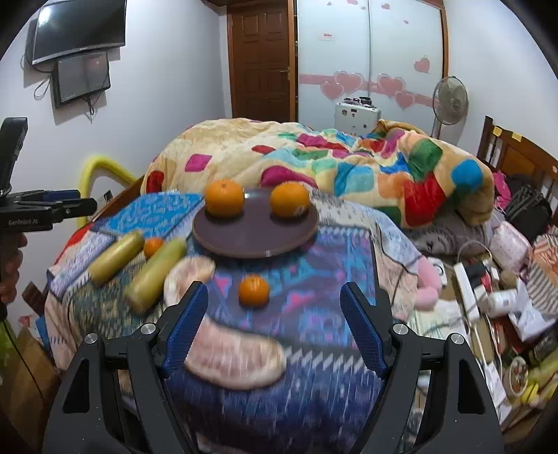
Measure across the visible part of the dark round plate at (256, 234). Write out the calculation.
Real size ≈ 18.9 cm
Edge pixels: (193, 223), (317, 223)
Apparent size = 317 - 193 = 124 px
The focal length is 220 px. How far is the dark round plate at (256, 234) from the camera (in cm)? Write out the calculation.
Depth = focal length × real size / apparent size = 220 × 18.9 / 124 = 33.5 cm
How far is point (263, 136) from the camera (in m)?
0.89
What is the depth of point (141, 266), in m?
0.28
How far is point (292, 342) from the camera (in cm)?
19.1
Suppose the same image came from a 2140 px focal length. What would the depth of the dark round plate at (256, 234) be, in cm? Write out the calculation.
Depth = focal length × real size / apparent size = 2140 × 18.9 / 124 = 326.2 cm
